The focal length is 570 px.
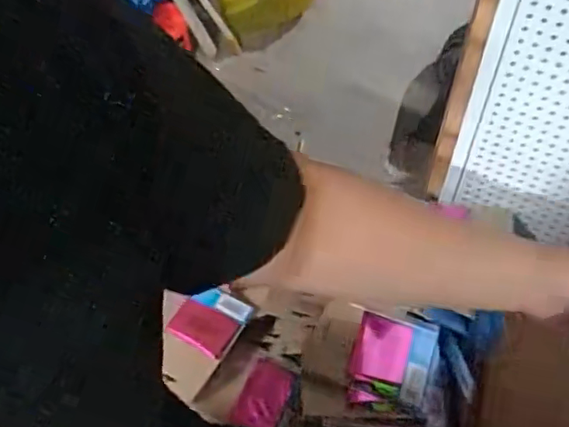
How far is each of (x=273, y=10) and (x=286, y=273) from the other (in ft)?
3.657

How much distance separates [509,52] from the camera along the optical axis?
67.3 centimetres

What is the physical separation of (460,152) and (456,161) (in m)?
0.020

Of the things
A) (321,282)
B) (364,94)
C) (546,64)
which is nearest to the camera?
(546,64)

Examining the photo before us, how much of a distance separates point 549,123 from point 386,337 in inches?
13.25

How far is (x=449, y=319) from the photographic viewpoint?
0.740 m

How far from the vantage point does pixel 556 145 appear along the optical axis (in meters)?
0.731

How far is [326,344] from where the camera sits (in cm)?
77.7

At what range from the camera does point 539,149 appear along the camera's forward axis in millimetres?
750

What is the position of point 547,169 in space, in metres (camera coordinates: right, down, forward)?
(0.352, -0.059, 0.765)

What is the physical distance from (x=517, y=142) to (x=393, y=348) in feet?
1.054

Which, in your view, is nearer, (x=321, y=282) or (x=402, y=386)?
(x=402, y=386)

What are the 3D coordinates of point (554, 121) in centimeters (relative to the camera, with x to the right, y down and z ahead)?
(33.4, -11.4, 70.6)

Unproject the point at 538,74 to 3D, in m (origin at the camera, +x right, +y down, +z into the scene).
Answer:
(0.301, -0.164, 0.677)

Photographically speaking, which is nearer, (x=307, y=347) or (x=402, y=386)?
(x=402, y=386)

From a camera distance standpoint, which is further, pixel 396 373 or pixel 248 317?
pixel 248 317

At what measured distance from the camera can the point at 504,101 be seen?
28.77 inches

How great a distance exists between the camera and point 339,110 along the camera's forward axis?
1761 millimetres

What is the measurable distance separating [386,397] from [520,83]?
1.359ft

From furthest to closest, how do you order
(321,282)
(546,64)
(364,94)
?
1. (364,94)
2. (321,282)
3. (546,64)

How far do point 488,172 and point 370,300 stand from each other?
10.22 inches

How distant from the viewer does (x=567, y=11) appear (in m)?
0.606

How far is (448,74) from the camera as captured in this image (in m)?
1.518
